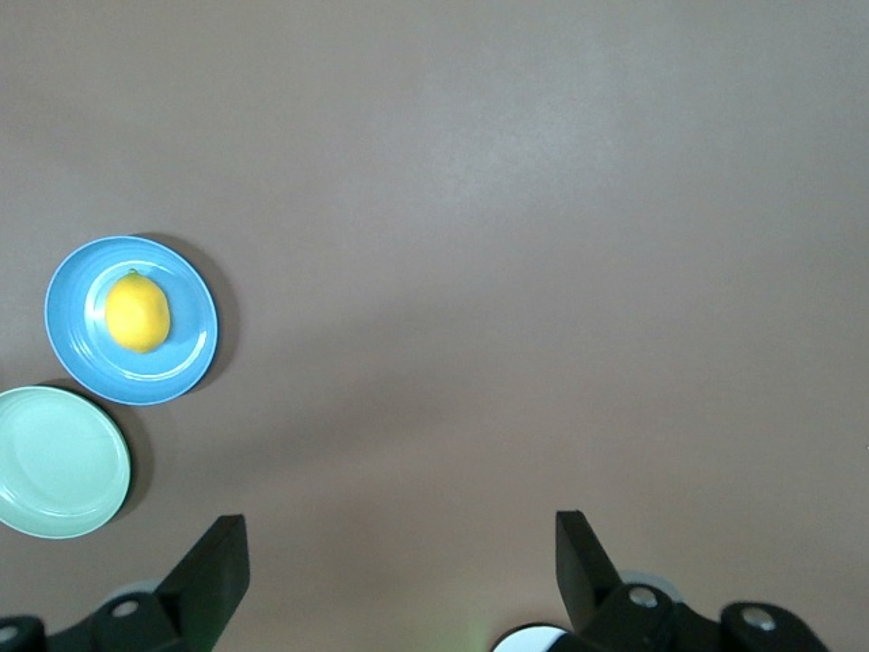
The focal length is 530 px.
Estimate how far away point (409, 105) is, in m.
0.57
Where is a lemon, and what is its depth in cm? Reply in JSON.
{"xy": [137, 306], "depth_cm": 55.8}
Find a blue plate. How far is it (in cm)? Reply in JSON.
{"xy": [118, 374], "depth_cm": 62.3}
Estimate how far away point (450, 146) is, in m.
0.58
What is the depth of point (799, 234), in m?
0.60
